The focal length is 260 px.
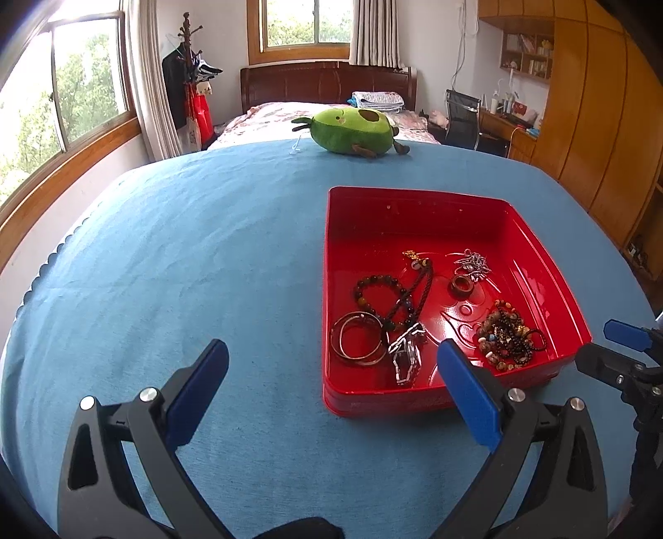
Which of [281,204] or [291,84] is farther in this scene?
[291,84]

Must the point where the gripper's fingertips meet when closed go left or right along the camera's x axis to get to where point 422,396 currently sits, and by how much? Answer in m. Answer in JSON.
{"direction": "right", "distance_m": 0.057}

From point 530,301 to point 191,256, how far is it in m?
0.441

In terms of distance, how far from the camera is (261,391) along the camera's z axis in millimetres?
191

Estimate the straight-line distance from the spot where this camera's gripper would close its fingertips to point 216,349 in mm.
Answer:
60

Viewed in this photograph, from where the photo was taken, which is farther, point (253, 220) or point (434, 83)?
point (434, 83)

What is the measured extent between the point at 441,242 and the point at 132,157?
1.965m

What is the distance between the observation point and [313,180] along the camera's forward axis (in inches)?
17.01

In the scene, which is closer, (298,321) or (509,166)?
(298,321)

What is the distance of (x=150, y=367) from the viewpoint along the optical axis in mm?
193

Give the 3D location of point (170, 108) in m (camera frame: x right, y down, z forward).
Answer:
(-1.325, -1.334, 1.436)

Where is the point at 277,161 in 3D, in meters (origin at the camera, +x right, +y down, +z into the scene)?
(-0.120, -0.237, 0.499)

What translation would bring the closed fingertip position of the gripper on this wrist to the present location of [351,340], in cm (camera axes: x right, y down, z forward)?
(1.7, 2.7, 9.6)

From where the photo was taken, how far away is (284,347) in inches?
8.65

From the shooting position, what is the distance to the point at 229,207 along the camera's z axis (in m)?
0.376

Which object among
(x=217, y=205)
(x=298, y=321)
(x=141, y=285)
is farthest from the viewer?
(x=217, y=205)

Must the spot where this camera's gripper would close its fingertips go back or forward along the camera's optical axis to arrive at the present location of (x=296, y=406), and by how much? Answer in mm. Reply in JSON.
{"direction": "forward", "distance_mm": 53}

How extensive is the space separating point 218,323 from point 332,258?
0.480 feet

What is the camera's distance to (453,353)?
0.094 meters

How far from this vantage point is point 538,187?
499 mm

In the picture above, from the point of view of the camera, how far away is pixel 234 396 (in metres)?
0.186

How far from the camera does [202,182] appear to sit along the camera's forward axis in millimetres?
454

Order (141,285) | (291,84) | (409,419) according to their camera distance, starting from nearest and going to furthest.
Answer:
(409,419), (141,285), (291,84)

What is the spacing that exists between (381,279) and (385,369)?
10.3 cm

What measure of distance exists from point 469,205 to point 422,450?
0.946 ft

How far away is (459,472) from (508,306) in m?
0.192

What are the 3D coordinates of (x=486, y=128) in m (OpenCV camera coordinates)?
(1.578, -1.478, 1.958)
